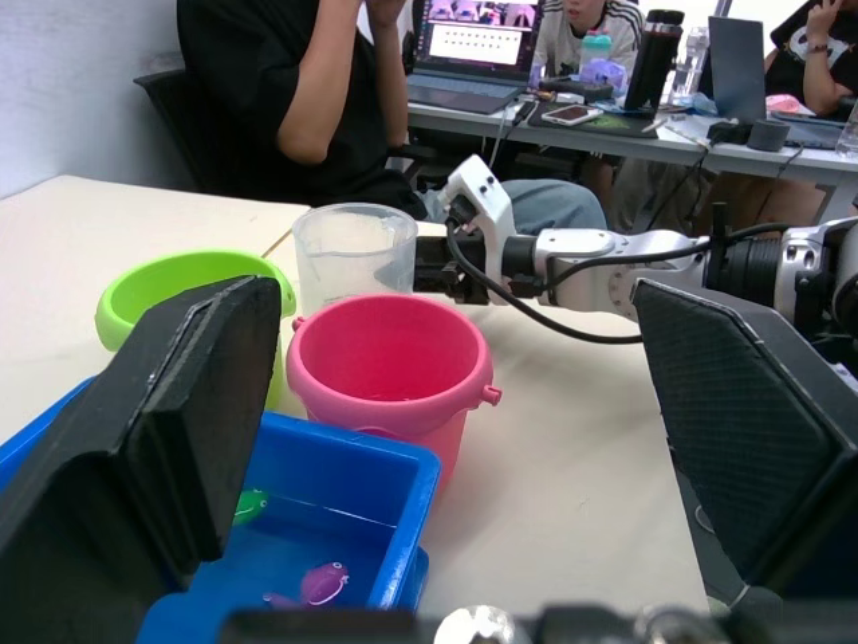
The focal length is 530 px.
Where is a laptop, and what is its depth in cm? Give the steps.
Pixel: (475, 46)
Endpoints: (417, 40), (532, 60)
Span in the image = √((532 - 417)² + (60 - 40)²) = 117 px
Physical span ≈ 29.9 cm
Depth = focal length · physical span / span in the image = 530 · 29.9 / 117 = 135.4 cm
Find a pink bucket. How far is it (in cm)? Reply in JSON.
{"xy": [382, 365], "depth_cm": 35.8}
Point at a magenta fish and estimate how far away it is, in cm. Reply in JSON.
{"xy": [326, 580], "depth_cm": 25.6}
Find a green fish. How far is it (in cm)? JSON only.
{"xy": [255, 499], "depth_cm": 28.5}
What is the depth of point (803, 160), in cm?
98.5
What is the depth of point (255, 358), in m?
0.084
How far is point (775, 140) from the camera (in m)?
1.008
